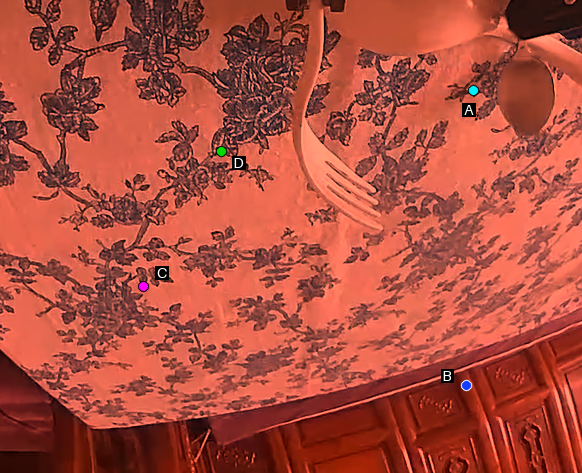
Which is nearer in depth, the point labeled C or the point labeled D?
The point labeled D.

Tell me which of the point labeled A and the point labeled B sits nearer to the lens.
The point labeled A.

